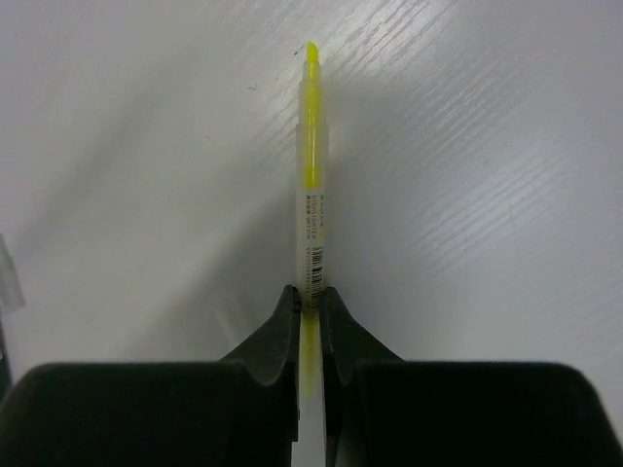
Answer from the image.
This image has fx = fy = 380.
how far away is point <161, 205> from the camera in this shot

About 14.0 centimeters.

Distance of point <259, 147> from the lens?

About 13.1 centimeters.

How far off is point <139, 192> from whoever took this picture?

About 13.9 centimeters.

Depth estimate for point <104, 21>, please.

About 12.2 centimeters.

